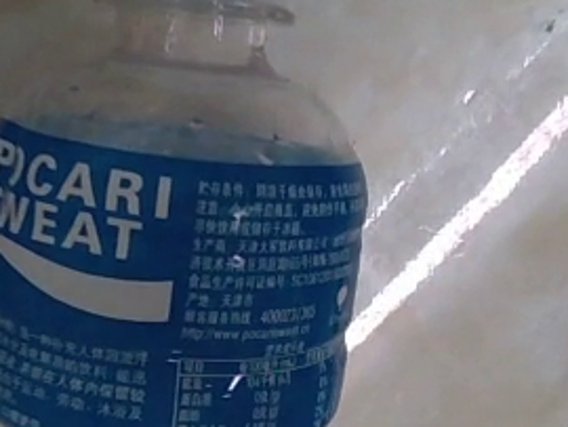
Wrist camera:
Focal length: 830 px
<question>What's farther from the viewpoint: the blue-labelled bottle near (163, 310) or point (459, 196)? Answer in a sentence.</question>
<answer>Comparing how far the blue-labelled bottle near (163, 310) and point (459, 196) are from the camera, the farther is point (459, 196).</answer>
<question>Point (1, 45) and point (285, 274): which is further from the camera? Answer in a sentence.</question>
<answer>Ranking point (1, 45) and point (285, 274) by depth, the farther comes out as point (1, 45).</answer>
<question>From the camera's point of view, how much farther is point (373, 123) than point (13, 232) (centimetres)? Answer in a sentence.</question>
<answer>Taking point (13, 232) as the reference, point (373, 123) is farther away by 6.2 cm.</answer>
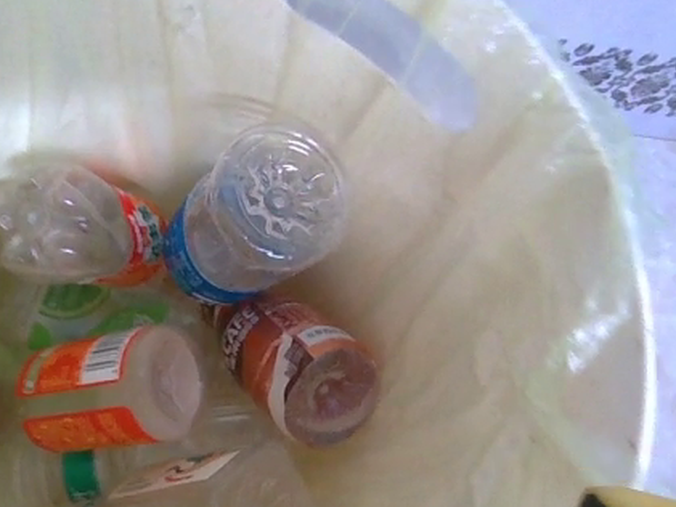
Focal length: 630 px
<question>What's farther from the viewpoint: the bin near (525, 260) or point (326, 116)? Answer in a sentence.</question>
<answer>Comparing how far the bin near (525, 260) and point (326, 116) are from the camera, the farther is point (326, 116).</answer>
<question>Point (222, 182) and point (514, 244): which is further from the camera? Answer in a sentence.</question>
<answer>Ranking point (222, 182) and point (514, 244) by depth, the farther comes out as point (222, 182).</answer>
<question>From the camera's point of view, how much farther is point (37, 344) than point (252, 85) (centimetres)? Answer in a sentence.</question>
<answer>Taking point (252, 85) as the reference, point (37, 344) is farther away by 6.6 cm.</answer>
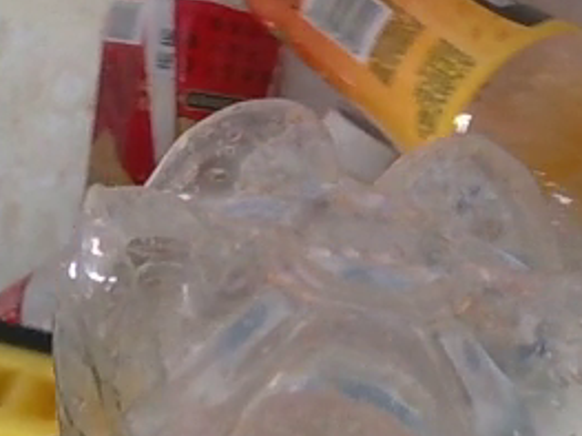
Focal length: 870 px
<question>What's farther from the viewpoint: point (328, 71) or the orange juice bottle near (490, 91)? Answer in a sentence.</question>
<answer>Comparing how far point (328, 71) and the orange juice bottle near (490, 91) are from the camera, the farther is point (328, 71).</answer>
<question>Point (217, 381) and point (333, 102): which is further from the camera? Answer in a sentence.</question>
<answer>Ranking point (217, 381) and point (333, 102) by depth, the farther comes out as point (333, 102).</answer>
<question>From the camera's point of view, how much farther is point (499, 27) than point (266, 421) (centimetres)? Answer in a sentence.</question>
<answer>Taking point (266, 421) as the reference, point (499, 27) is farther away by 14.2 cm.</answer>
